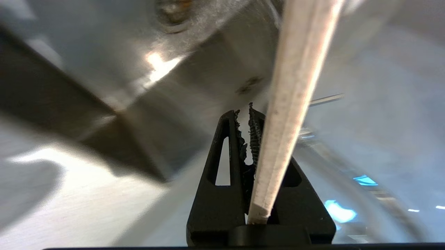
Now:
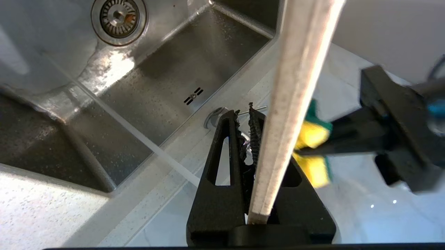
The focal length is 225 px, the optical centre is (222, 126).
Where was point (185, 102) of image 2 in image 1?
[237, 93]
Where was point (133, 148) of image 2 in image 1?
[185, 139]
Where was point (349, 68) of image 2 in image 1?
[417, 55]
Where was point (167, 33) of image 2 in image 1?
[217, 20]
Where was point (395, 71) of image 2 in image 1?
out of view
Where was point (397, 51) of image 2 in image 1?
out of view
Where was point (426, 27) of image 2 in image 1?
out of view
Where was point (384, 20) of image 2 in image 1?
out of view
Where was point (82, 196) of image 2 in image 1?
[143, 185]
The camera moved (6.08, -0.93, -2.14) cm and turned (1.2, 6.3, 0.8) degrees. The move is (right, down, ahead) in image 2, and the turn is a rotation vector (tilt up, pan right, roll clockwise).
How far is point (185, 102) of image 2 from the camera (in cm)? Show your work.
Same point in image 1: (237, 93)
Lens distortion: small
With the camera's turn undone = (237, 93) rotated by (-1.2, -6.3, -0.8) degrees = (212, 98)
Parallax in x = 212 - 185 = 27 px
Pixels from centre = 212 - 222 = -10 px
Depth = (focal length * move right - pixels from centre * move ahead) / parallax = (225 * 6.08 - (-10) * (-2.14)) / 27 = (1368 - 21.4) / 27 = 1346.6 / 27 = 49.9 cm
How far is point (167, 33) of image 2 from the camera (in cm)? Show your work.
Same point in image 1: (217, 20)
Lens distortion: small
With the camera's turn undone = (217, 20) rotated by (-1.2, -6.3, -0.8) degrees = (191, 25)
Parallax in x = 191 - 167 = 24 px
Pixels from centre = 191 - 222 = -31 px
Depth = (focal length * move right - pixels from centre * move ahead) / parallax = (225 * 6.08 - (-31) * (-2.14)) / 24 = (1368 - 66.34) / 24 = 1301.66 / 24 = 54.2 cm
